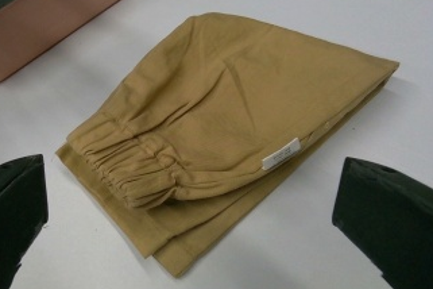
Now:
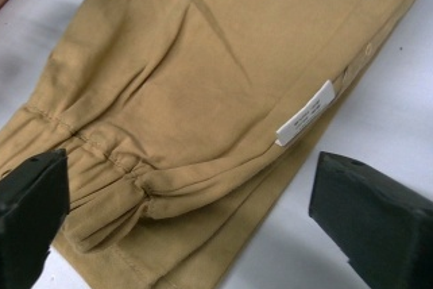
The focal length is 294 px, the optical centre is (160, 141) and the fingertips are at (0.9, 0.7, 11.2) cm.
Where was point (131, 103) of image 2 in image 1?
[174, 125]
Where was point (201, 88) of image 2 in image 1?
[222, 125]
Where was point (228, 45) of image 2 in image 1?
[245, 101]
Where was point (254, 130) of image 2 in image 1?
[250, 158]
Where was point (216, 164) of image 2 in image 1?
[223, 174]
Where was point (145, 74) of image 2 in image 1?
[186, 108]
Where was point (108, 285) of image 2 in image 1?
[139, 235]
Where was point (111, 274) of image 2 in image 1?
[142, 230]
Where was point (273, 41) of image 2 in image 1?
[274, 106]
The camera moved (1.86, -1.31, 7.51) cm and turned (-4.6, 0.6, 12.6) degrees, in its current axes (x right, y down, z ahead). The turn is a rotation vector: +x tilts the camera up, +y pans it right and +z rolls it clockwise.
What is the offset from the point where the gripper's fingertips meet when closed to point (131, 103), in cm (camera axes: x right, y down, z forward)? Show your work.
In image 1: (174, 125)
Lens distortion: small
With the camera's turn undone = (174, 125) rotated by (4.6, -0.6, -12.6) degrees = (165, 99)
Disparity in x = 165 - 131 = 34 px
Pixels from centre = 165 - 160 = 5 px
Depth = (focal length * move right - pixels from centre * move ahead) / disparity = (294 * 1.86 - 5 * 7.51) / 34 = (546.84 - 37.55) / 34 = 509.29 / 34 = 15.0 cm
Right of the camera = (x - centre x) * depth / focal length = (131 - 160) * 15.0 / 294 = -1.5 cm
Down from the camera = (y - centre y) * depth / focal length = (103 - 141) * 15.0 / 294 = -1.9 cm
Offset = (right, down, depth) - fingertips = (-1.5, -1.9, 15.0) - (0.9, 0.7, 11.2) = (-2.4, -2.6, 3.8) cm
If I closed now, would that point be between the fingertips? no
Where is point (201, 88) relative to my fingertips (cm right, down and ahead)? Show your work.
In image 1: (222, 125)
Lens distortion: small
With the camera's turn undone = (222, 125) rotated by (4.6, -0.6, -12.6) degrees = (212, 88)
Disparity in x = 212 - 201 = 11 px
Pixels from centre = 212 - 160 = 52 px
Depth = (focal length * move right - pixels from centre * move ahead) / disparity = (294 * 1.86 - 52 * 7.51) / 11 = (546.84 - 390.52) / 11 = 156.32 / 11 = 14.2 cm
Right of the camera = (x - centre x) * depth / focal length = (201 - 160) * 14.2 / 294 = 2.0 cm
Down from the camera = (y - centre y) * depth / focal length = (88 - 141) * 14.2 / 294 = -2.6 cm
Offset = (right, down, depth) - fingertips = (2.0, -2.6, 14.2) - (0.9, 0.7, 11.2) = (1.1, -3.3, 3.0) cm
If I closed now, would that point be between the fingertips? no
